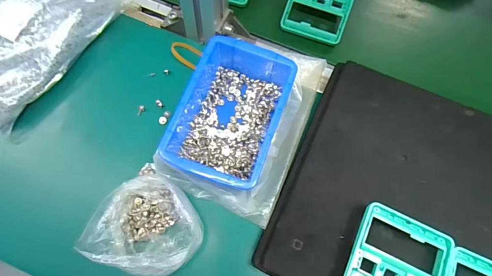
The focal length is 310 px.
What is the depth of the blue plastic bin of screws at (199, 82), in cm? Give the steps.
Opposite edges: (254, 45), (204, 178)
Real size ≈ 15.0 cm
Size in the image = √((254 - 204)² + (178 - 45)²) = 142 px
Depth = focal length · real size / size in the image = 310 · 15.0 / 142 = 32.7 cm
